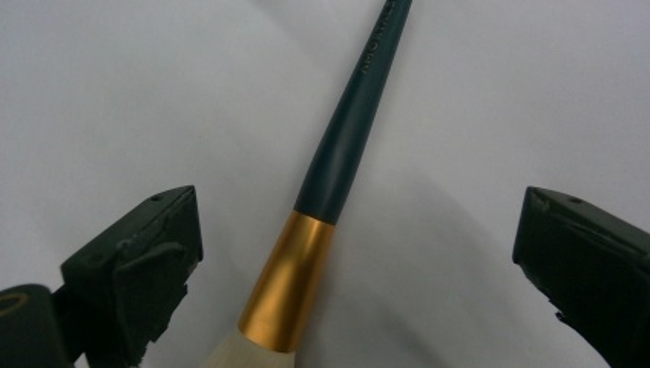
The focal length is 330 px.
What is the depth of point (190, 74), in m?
0.139
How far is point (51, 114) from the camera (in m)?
0.143
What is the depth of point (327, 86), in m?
0.135
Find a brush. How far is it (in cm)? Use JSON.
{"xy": [261, 347], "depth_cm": 11.0}
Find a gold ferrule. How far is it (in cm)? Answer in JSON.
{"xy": [273, 318], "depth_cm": 11.2}
